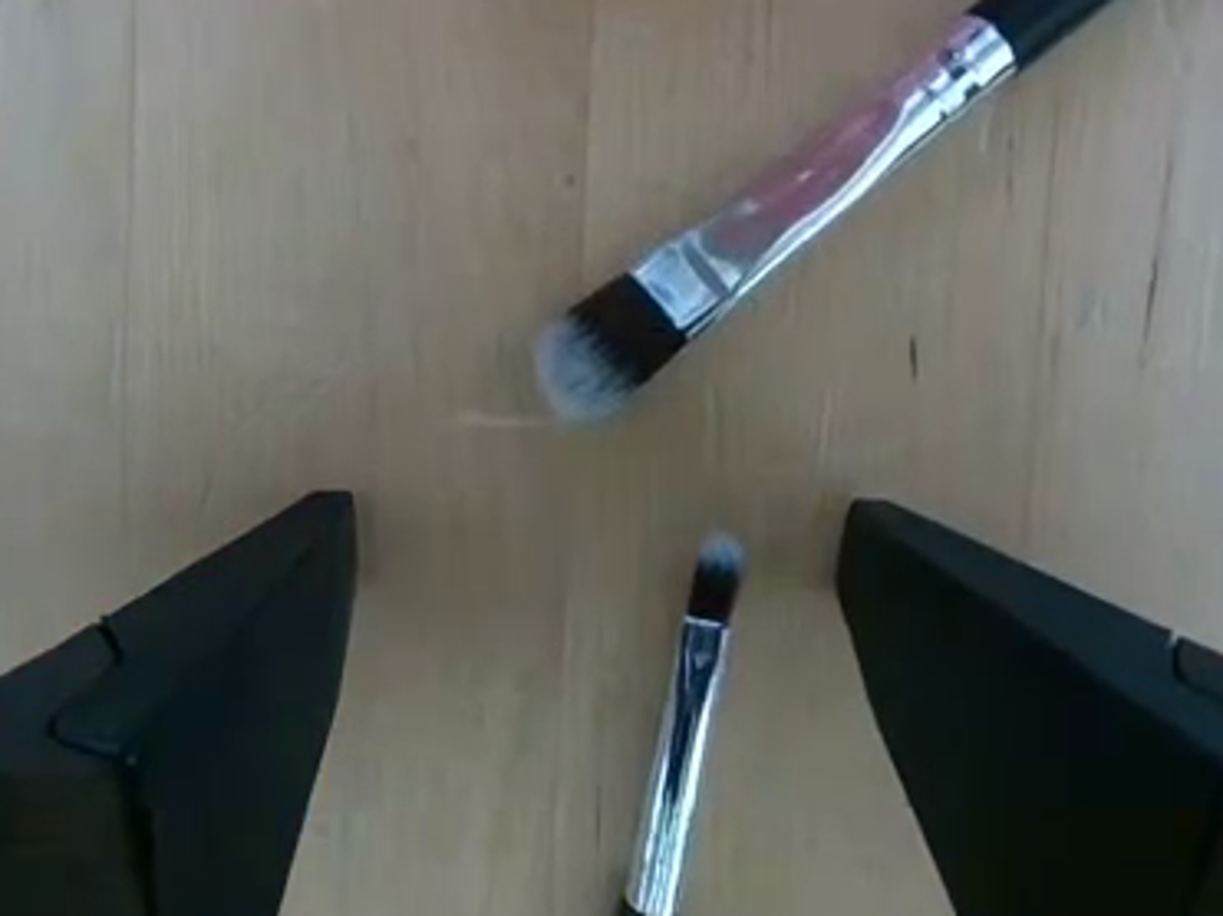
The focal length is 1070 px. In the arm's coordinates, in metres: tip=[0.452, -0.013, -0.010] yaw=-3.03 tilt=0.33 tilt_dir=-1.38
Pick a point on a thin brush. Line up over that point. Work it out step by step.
Thin brush: at (674, 294)
Going straight down, the gripper lands at: (596, 542)
Error right in the image: about 0.007 m
Error up in the image: about 0.024 m
Image right, in the arm's axes = (cos(yaw), sin(yaw)) = (cos(-3.03), sin(-3.03)) = (-0.994, -0.111)
Image up, in the arm's axes = (-sin(yaw), cos(yaw)) = (0.111, -0.994)
Move = error right * image right + error up * image up = 0.007 * (-0.994, -0.111) + 0.024 * (0.111, -0.994) = (-0.004, -0.025) m
New position = tip + move = (0.452, -0.013) + (-0.004, -0.025) = (0.448, -0.038) m
Length of the move = sqrt((-0.004)^2 + (-0.025)^2) = 0.025 m
Already lined up (within 0.02 m)? 0.025 >= 0.02, so no
